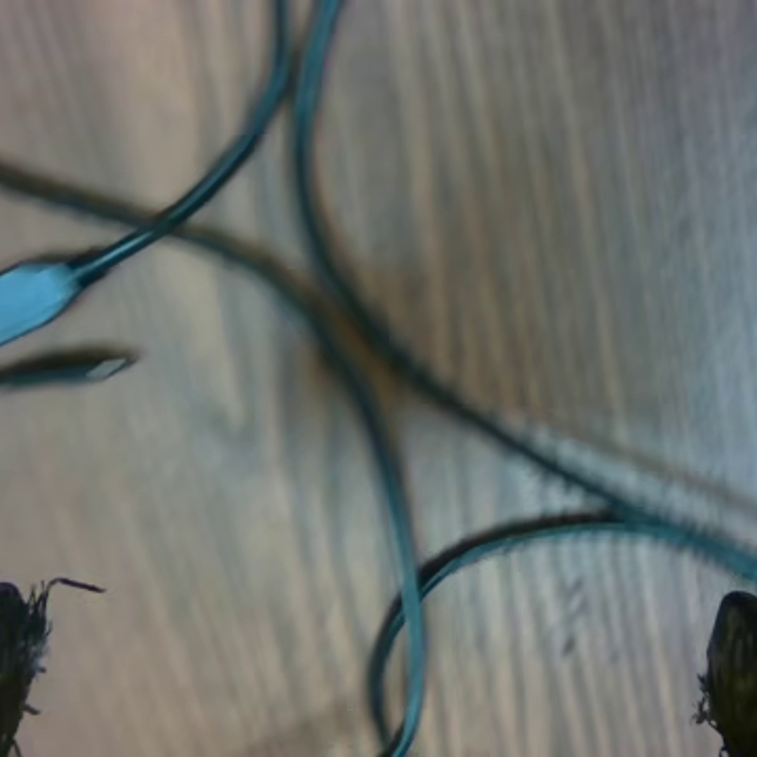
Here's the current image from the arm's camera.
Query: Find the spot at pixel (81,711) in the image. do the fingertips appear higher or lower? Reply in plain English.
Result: In the image, the fingertips appear higher than the spot at pixel (81,711).
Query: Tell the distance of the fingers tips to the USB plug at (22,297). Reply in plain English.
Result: It's 0.137 meters.
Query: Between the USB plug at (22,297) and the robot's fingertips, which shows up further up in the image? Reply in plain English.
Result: The USB plug at (22,297) is further up in the image.
